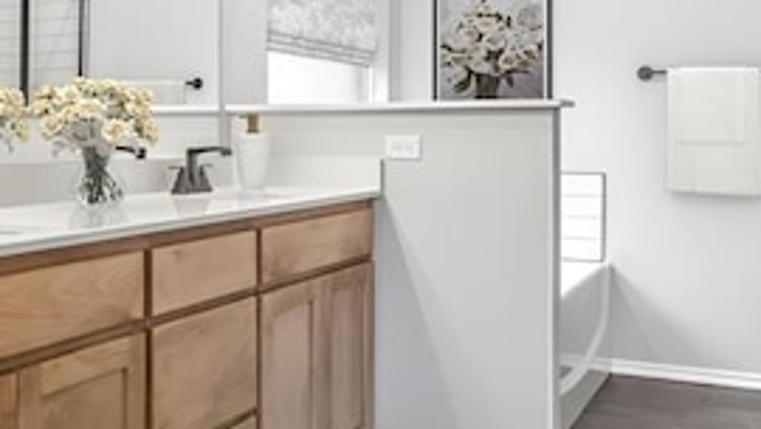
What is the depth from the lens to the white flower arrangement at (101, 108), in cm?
228.9
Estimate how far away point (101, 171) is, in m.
2.322
